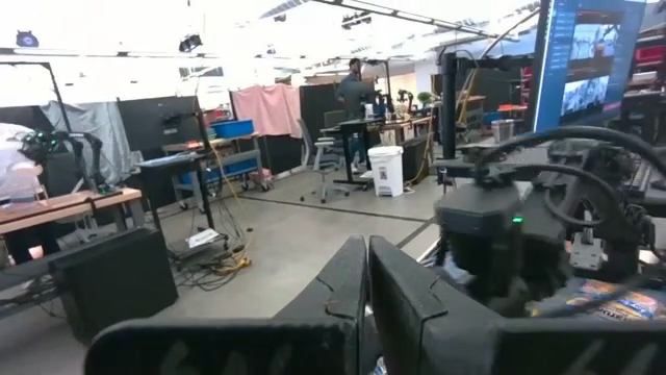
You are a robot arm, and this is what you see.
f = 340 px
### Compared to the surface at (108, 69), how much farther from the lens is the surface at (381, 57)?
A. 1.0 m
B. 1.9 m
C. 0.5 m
A. 1.0 m

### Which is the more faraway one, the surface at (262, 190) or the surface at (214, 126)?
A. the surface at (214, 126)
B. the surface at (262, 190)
B. the surface at (262, 190)

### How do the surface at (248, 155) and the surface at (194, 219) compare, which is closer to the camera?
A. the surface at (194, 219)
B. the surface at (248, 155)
A. the surface at (194, 219)

